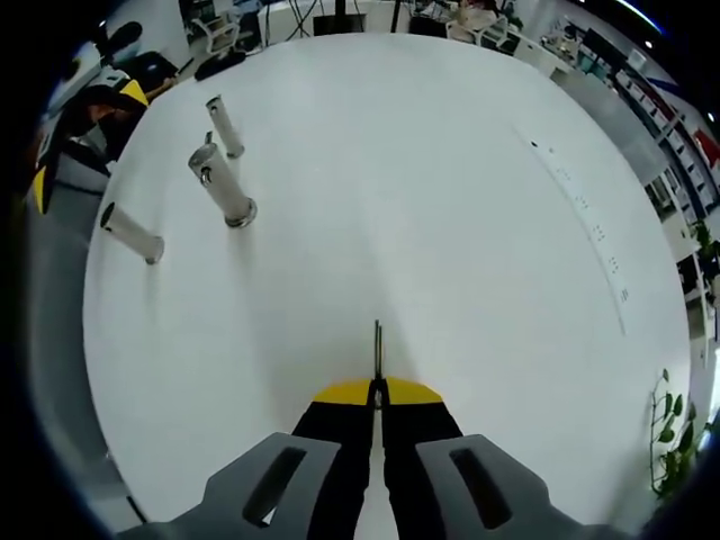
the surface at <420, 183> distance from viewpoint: 172 millimetres.
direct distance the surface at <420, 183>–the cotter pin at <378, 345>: 122 millimetres.
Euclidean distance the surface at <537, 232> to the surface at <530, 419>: 151 millimetres.
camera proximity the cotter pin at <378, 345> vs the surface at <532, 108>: The cotter pin at <378, 345>.
